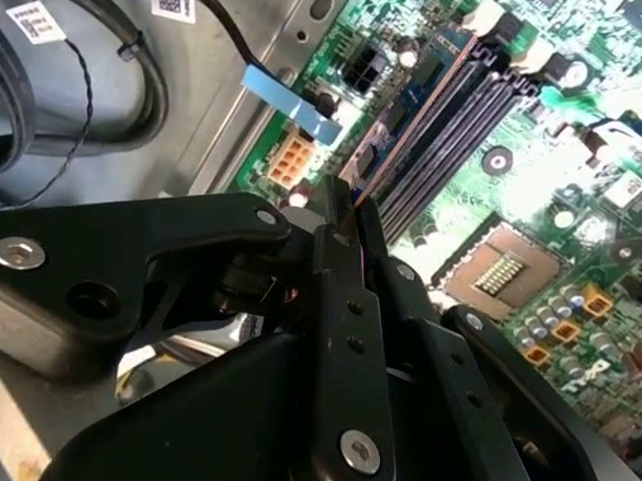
- Given the surface at column 151, row 117 and the surface at column 47, row 424, return the one closer to the camera.
- the surface at column 47, row 424
- How far is the surface at column 567, row 376 from me, looking through this camera?
- roughly 252mm
- the surface at column 600, row 448 further from lens than the surface at column 184, row 27
Yes or no?
- no
- does the camera sit more than 120mm from the surface at column 228, row 4
Yes or no?
- yes
- How much is the distance from the surface at column 567, row 376 to the surface at column 47, row 424?
- roughly 252mm
- Determine whether the surface at column 115, row 309 is located at a distance greater than 100mm from the camera. Yes or no?
- no
